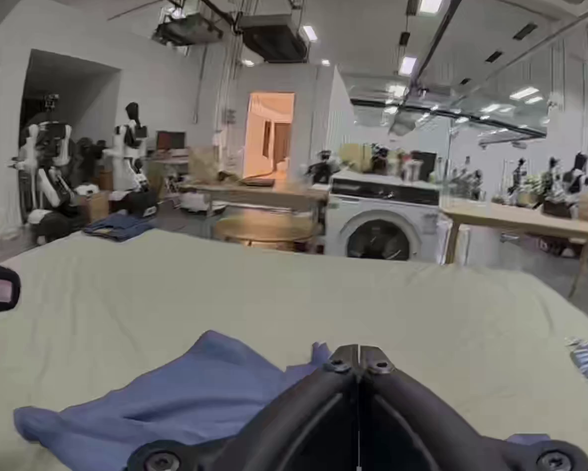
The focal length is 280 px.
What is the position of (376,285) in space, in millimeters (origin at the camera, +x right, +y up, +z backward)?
(248, -154, -830)

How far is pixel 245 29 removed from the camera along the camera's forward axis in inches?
177.01

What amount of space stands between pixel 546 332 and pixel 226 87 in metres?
6.84

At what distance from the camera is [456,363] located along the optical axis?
45.9 cm

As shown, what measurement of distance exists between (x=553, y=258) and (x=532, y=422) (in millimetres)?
3947

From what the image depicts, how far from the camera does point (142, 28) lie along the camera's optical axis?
4.19 m

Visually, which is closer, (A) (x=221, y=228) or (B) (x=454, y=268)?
(B) (x=454, y=268)

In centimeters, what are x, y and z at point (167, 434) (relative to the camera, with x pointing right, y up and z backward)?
(-18.8, -26.5, -30.9)

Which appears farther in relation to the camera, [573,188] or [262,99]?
[262,99]

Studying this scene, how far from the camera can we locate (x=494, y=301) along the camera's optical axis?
68.1cm

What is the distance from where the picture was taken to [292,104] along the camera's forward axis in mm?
6225

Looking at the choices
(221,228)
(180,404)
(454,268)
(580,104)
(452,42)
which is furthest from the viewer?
(452,42)

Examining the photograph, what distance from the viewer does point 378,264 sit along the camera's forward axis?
3.317 feet

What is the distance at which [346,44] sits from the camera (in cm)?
728.2

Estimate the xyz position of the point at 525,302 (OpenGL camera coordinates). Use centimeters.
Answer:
(69.6, -22.2, -65.4)

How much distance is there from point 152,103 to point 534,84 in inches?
347.45

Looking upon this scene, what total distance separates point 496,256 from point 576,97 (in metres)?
4.72

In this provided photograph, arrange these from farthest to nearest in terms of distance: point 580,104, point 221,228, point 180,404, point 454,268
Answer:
point 580,104
point 221,228
point 454,268
point 180,404

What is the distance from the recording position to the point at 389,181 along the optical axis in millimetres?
1381

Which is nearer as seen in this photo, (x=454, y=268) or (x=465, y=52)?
(x=454, y=268)

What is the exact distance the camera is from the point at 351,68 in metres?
7.58

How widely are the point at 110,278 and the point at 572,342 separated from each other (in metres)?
1.26

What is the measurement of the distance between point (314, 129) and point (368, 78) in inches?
129.14
